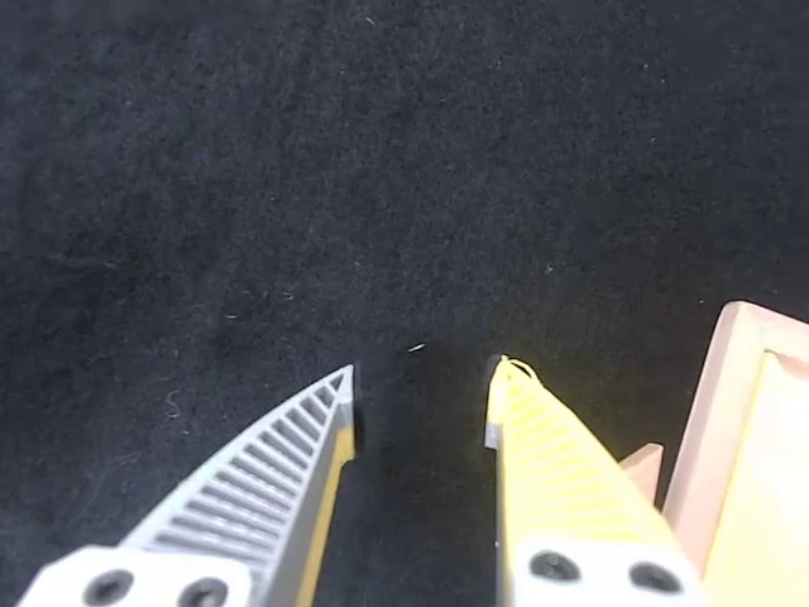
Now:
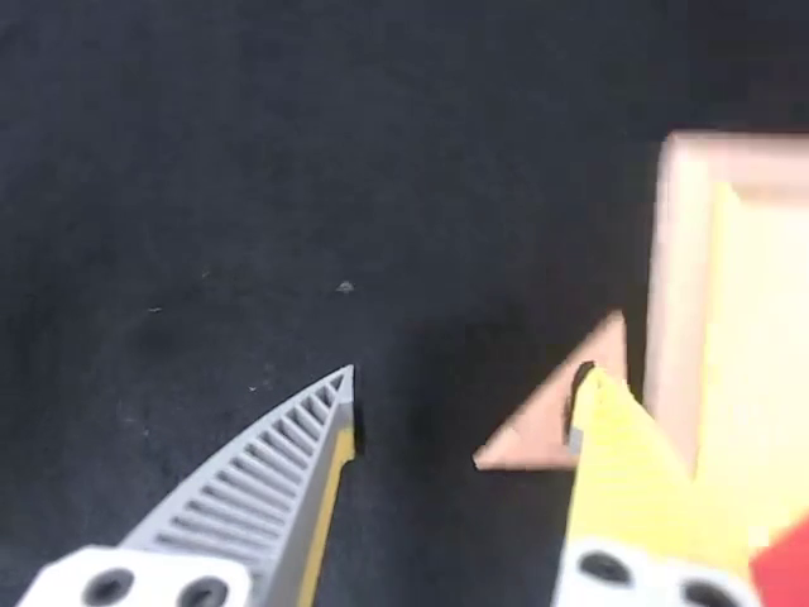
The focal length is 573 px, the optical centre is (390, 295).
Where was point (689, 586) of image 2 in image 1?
on the gripper
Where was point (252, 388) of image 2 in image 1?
hidden
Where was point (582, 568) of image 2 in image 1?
on the gripper
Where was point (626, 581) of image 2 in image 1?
on the gripper
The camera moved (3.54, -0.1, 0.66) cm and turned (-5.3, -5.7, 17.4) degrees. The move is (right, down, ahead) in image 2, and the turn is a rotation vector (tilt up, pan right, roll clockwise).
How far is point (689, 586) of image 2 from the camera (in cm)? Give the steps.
Same point in image 1: it moves with the camera, so can't triangulate
Depth: about 7.1 cm
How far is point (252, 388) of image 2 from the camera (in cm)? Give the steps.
Same point in image 1: hidden, so can't triangulate
Depth: about 14.6 cm
